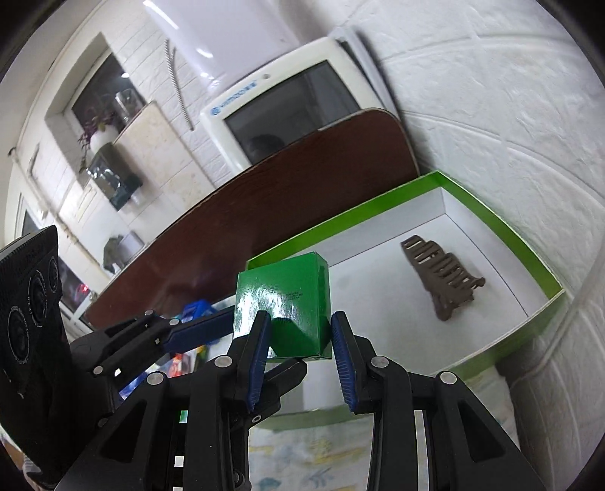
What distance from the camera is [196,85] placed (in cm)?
55.7

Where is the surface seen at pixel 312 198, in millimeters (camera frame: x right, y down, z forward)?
(13, -70, 270)

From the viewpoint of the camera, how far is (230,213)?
280 millimetres

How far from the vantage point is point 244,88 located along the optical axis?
23.7 centimetres

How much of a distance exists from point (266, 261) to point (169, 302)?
0.726ft

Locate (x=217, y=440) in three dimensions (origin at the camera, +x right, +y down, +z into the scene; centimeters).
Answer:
(-2.1, 4.7, 4.3)

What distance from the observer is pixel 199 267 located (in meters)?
0.329

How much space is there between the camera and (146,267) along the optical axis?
330 millimetres

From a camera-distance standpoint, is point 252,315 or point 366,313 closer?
point 252,315

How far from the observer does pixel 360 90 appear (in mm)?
230

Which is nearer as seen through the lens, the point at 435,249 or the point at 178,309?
the point at 435,249

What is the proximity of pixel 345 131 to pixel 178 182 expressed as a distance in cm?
75.4

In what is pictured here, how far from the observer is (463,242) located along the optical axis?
0.742ft

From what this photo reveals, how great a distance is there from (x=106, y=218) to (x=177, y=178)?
18.14 inches

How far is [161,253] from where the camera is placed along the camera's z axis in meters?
0.313

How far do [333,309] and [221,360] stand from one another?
0.202 meters

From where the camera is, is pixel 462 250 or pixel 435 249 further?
pixel 462 250
